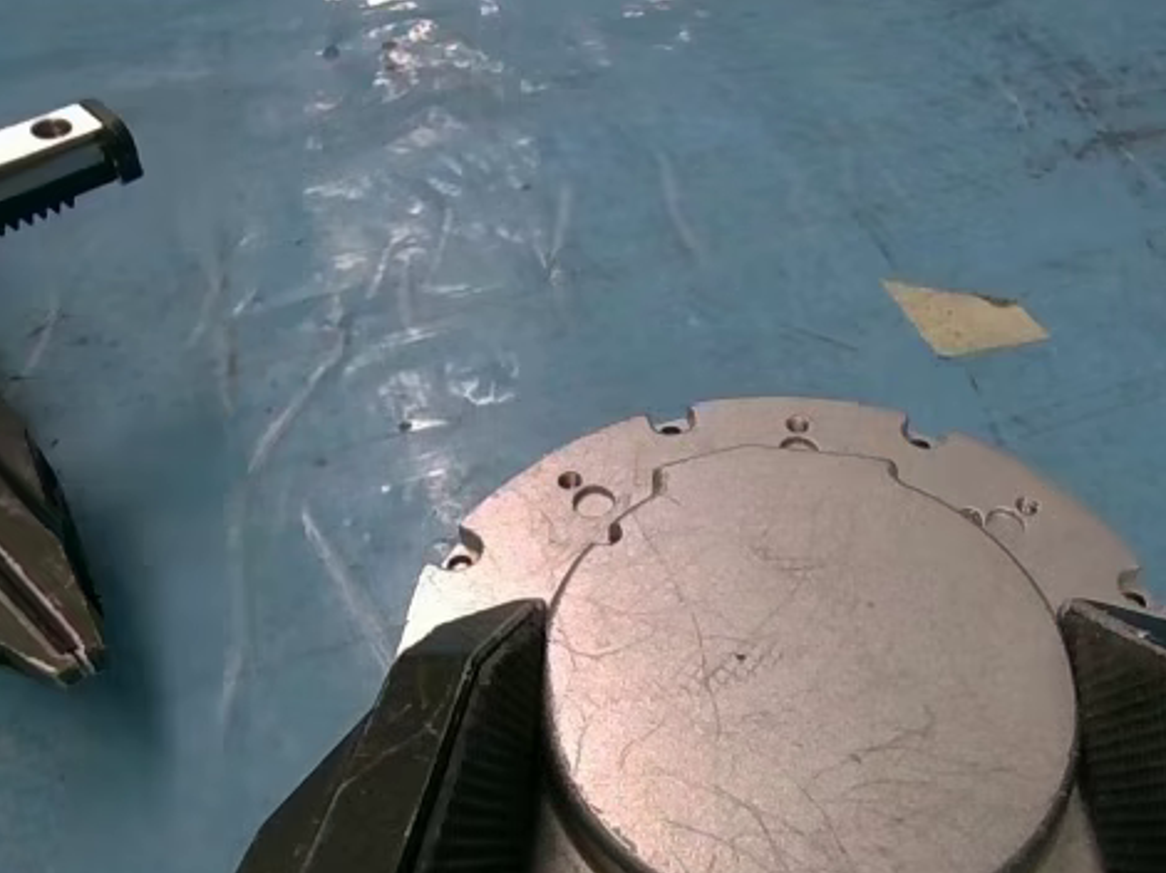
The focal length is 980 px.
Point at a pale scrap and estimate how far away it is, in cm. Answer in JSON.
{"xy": [958, 316], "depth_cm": 22.2}
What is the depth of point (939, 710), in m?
0.094
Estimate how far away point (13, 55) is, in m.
0.330
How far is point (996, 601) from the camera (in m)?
0.102
